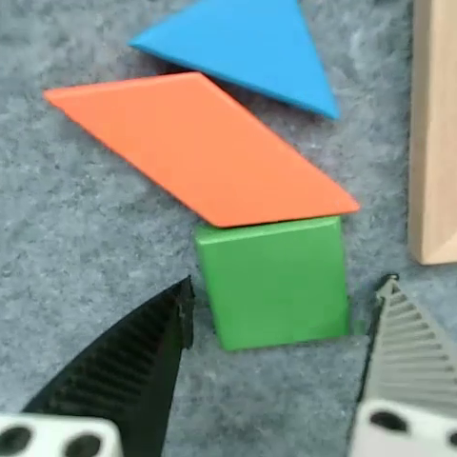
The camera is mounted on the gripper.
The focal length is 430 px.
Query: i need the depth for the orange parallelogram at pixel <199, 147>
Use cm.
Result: Relative to the camera, the orange parallelogram at pixel <199, 147> sits at a depth of 9.5 centimeters.
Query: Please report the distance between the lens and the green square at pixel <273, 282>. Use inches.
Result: From the viewpoint of this photo, the green square at pixel <273, 282> is 4.2 inches away.
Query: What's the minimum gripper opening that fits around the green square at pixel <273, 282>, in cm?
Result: For the green square at pixel <273, 282>, the width is 3.4 centimeters.
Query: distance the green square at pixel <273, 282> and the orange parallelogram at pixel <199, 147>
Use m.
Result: distance from the green square at pixel <273, 282> to the orange parallelogram at pixel <199, 147> is roughly 0.038 meters
